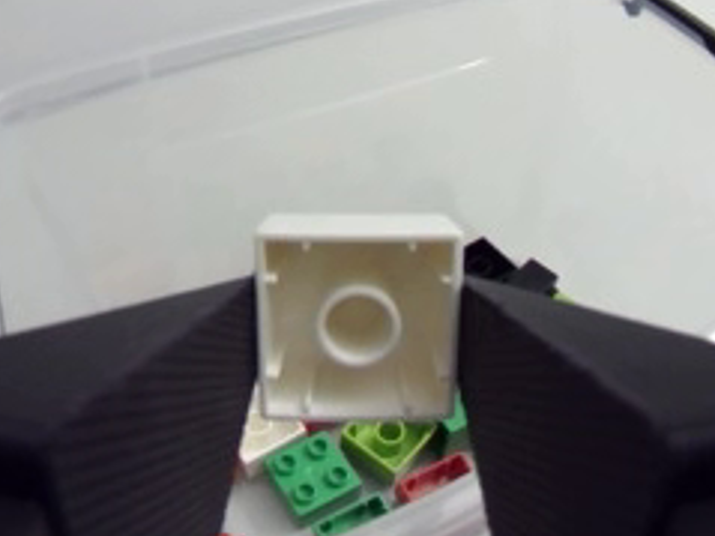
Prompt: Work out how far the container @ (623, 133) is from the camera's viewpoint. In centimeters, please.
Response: Approximately 29.7 cm.

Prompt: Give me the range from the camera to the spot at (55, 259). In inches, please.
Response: The camera is 9.6 in from the spot at (55, 259).

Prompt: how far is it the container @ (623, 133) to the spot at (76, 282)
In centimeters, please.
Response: Just about 25.2 cm.

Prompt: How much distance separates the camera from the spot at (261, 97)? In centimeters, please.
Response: It's roughly 25.2 cm from the lens.

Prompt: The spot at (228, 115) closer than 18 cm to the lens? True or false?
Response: false

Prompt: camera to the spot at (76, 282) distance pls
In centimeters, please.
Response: The spot at (76, 282) sits about 26.2 cm away.

